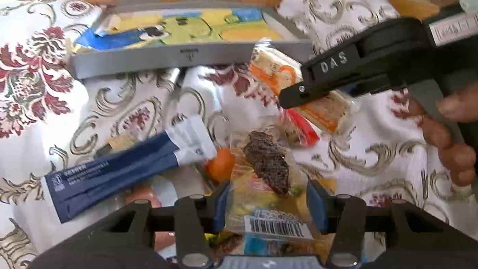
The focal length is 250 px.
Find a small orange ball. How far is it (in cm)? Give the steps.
Location: (222, 162)
Edge pixels: (210, 179), (232, 154)
Size in the image = √((232 − 210)² + (179 − 154)²) = 33 px
Real size ≈ 3.2 cm
Depth = focal length × real size ÷ size in the image = 250 × 3.2 ÷ 33 = 24.2 cm
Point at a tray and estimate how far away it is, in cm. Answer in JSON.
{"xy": [185, 58], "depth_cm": 31.1}
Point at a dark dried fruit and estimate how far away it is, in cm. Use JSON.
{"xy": [268, 163], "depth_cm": 15.6}
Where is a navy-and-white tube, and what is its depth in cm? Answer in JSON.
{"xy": [130, 163], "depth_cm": 19.5}
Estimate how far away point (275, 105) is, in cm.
31.8
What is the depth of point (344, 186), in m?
0.242
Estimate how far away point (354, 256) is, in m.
0.060
